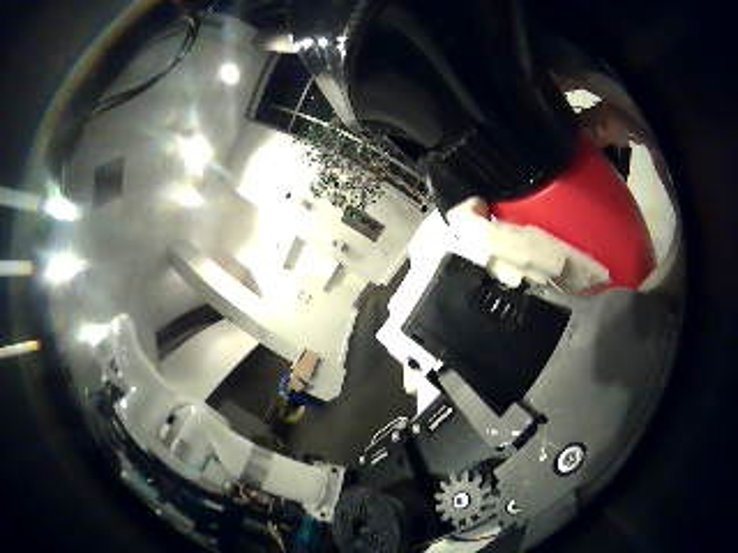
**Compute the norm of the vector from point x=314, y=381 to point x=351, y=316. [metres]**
1.593

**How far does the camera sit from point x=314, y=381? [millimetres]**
2076

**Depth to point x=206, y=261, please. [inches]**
102.0

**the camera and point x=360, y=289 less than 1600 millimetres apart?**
no

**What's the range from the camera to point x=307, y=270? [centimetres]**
338.1

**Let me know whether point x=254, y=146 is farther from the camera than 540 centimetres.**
no

